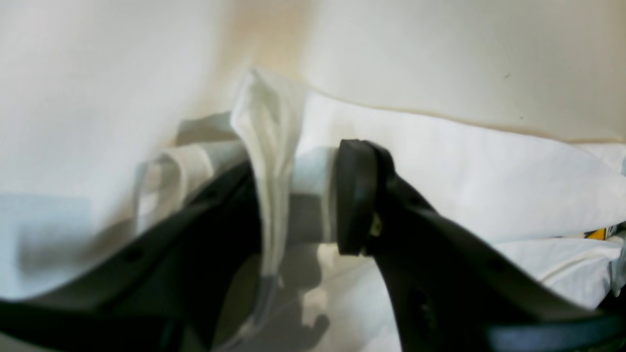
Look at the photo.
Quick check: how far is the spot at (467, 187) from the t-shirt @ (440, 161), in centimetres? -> About 3.2 centimetres apart.
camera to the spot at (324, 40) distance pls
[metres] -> It's about 0.131 metres away.
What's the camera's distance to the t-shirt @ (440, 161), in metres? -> Its depth is about 0.170 metres.
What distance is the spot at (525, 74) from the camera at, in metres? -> Roughly 0.191 metres from the viewpoint.
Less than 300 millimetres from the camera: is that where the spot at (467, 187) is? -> yes
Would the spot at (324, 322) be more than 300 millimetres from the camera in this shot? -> no
